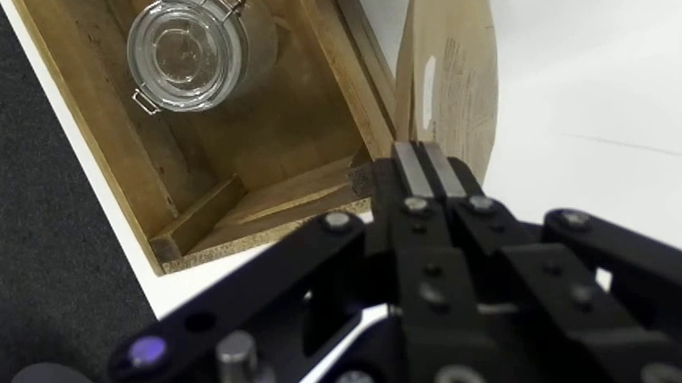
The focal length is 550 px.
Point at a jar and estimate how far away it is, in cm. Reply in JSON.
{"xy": [204, 35], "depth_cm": 42.8}
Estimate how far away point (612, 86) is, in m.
0.46
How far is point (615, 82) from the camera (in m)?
0.45
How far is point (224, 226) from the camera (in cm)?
47.8
